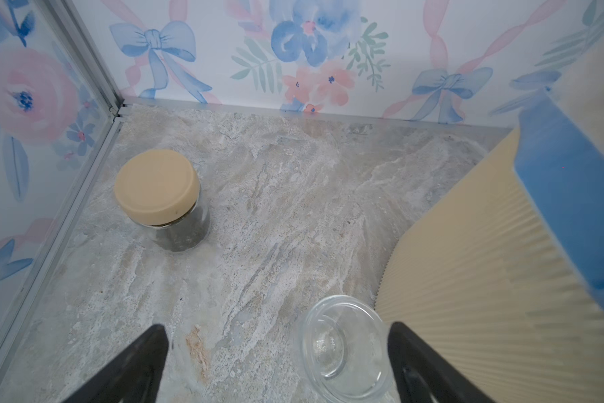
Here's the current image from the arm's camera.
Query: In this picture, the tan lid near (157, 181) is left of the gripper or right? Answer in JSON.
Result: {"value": "left"}
